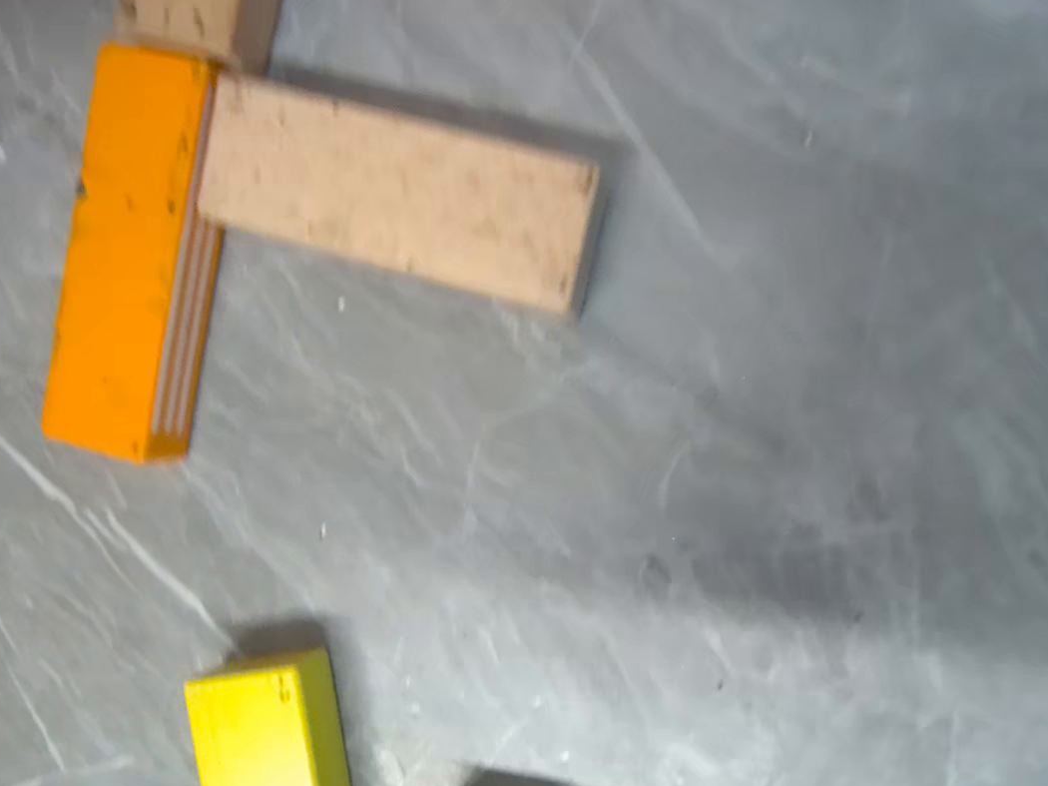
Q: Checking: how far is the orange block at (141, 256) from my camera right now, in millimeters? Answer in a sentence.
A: The distance from the camera to the orange block at (141, 256) is 154 mm.
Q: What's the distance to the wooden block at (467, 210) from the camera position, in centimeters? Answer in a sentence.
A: From where the picture was taken, the wooden block at (467, 210) is about 14.5 cm away.
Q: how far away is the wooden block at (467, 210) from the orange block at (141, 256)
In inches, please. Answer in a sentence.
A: Taking depth into account, the orange block at (141, 256) and the wooden block at (467, 210) are 3.1 in apart.
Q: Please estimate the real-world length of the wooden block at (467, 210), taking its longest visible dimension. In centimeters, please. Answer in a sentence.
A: The real-world length of the wooden block at (467, 210) comes to approximately 8.8 cm.
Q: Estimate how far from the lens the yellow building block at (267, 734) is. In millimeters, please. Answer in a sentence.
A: In this image, the depth of the yellow building block at (267, 734) is roughly 156 mm.
